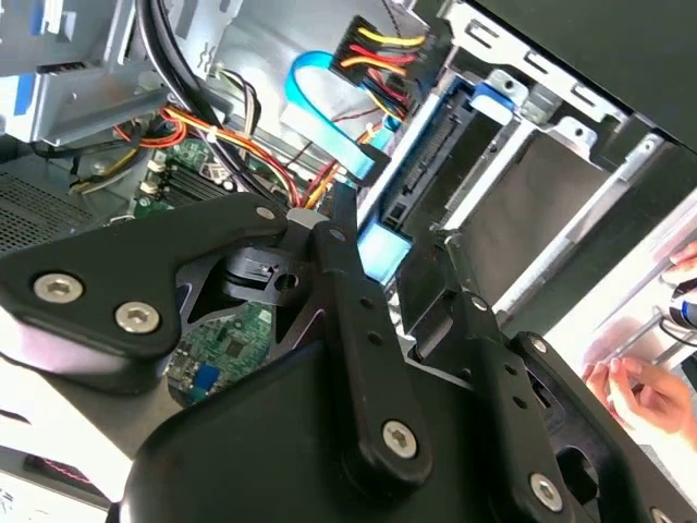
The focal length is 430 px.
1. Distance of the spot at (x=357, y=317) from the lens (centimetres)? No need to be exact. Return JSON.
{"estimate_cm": 8}
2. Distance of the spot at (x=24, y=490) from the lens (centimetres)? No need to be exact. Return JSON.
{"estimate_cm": 30}
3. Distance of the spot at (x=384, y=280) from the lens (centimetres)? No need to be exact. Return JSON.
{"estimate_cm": 22}
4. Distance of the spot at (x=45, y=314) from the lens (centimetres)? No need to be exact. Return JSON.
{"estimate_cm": 6}
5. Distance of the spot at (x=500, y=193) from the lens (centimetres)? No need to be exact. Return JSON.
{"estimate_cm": 33}
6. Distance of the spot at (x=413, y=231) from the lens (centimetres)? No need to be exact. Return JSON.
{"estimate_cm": 21}
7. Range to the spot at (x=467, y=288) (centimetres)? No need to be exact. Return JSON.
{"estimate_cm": 13}
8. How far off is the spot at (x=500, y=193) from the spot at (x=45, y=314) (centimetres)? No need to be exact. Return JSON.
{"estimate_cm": 31}
